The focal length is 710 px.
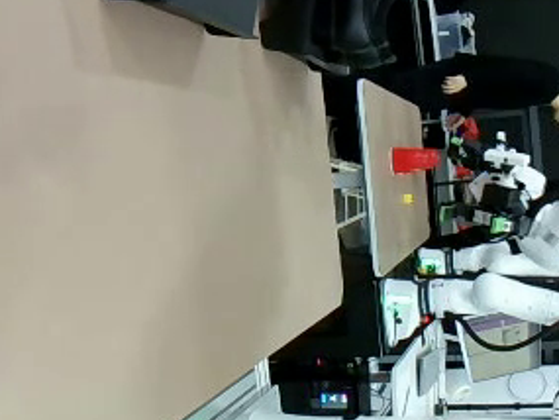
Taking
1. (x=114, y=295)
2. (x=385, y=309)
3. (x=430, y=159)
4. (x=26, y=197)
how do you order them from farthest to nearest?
(x=430, y=159) → (x=385, y=309) → (x=114, y=295) → (x=26, y=197)

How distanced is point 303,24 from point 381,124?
1210mm

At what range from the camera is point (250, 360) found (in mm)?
840

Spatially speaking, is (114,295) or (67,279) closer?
(67,279)

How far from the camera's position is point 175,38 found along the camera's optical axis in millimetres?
731

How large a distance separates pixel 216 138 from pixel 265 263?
7.64 inches

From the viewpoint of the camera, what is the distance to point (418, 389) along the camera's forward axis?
2512 millimetres

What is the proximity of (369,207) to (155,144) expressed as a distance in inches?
52.10

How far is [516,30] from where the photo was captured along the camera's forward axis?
377.1 cm

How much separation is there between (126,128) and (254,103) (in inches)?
13.14

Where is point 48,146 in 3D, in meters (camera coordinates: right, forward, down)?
(-0.174, 0.516, -0.050)

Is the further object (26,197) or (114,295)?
(114,295)

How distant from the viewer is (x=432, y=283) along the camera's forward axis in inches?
87.92

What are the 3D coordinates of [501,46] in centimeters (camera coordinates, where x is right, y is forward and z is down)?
(122.7, 381.8, -94.6)

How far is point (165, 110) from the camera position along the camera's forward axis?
0.70 metres

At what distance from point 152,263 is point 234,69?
0.33 metres

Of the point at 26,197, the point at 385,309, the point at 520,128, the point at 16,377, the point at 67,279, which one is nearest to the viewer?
the point at 16,377

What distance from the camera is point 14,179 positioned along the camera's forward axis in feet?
1.56

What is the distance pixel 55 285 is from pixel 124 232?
0.11 metres

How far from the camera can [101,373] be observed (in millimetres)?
548

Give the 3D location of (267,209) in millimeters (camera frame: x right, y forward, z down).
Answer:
(-16, 951, -2)

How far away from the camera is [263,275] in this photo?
905 mm

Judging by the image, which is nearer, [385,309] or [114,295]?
[114,295]
